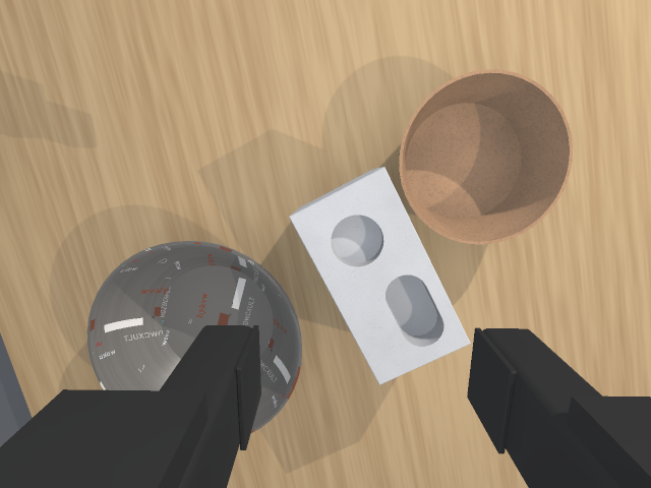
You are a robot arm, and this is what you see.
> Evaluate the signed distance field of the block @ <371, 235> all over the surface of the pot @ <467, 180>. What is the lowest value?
0.6 centimetres
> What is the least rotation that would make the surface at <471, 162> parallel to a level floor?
0 degrees
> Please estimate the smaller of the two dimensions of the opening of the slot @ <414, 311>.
2.5 centimetres
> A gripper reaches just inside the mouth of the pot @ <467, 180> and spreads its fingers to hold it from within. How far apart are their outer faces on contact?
10.0 centimetres
